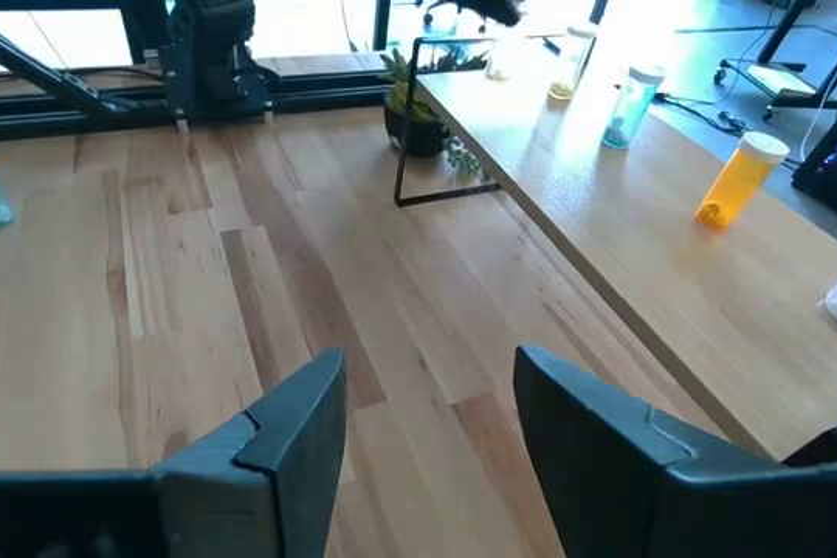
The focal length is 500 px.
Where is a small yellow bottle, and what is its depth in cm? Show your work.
Position in the image: (761, 149)
Edge pixels: (723, 167), (754, 193)
Size in the image = sqrt((754 - 723)^2 + (193 - 167)^2) = 40 px
True size: about 2.5 cm
Depth = focal length * true size / size in the image = 500 * 2.5 / 40 = 31.2 cm
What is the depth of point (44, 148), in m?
0.563
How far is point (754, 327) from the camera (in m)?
0.277
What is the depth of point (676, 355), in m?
0.258
